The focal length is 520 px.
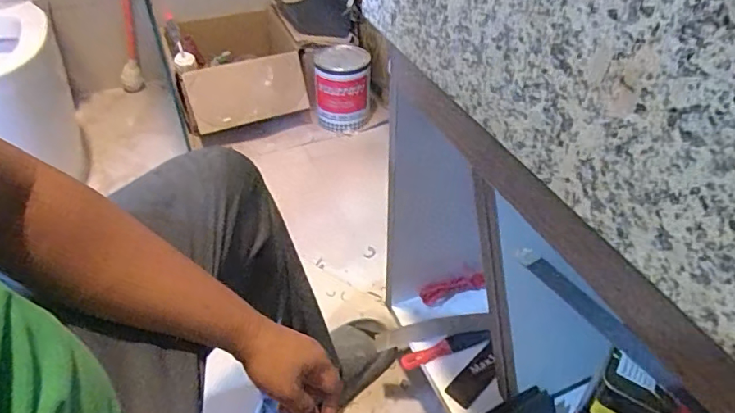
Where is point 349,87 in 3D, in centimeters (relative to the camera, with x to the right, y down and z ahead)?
(-5.5, -35.4, 153.3)

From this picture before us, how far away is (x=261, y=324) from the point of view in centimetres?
51.4

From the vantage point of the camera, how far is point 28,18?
118.8 cm

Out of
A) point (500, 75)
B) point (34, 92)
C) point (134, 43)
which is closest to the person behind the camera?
point (500, 75)

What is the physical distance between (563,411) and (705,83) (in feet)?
2.091

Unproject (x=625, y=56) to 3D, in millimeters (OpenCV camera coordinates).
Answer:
(126, -73, 252)

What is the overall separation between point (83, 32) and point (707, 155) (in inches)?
73.39

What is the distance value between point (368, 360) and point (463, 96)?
2.039ft

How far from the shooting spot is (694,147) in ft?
0.759

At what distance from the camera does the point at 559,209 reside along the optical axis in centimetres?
37.5

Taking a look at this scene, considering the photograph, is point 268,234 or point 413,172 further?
point 413,172

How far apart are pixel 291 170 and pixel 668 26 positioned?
1264mm

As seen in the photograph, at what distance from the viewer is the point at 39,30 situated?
3.940 feet

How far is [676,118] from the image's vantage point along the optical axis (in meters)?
0.235

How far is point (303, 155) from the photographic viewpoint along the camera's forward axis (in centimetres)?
150.7

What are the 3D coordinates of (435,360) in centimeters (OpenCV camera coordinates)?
(10.4, 23.6, 79.1)

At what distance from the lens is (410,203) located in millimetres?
783

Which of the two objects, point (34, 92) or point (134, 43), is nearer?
point (34, 92)

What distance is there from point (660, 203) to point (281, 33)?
5.056 ft

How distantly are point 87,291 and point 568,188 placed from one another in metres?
0.395

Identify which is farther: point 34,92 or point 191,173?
point 34,92

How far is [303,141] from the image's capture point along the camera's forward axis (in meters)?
1.579

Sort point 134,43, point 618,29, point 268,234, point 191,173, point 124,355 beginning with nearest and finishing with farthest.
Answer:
1. point 618,29
2. point 124,355
3. point 191,173
4. point 268,234
5. point 134,43
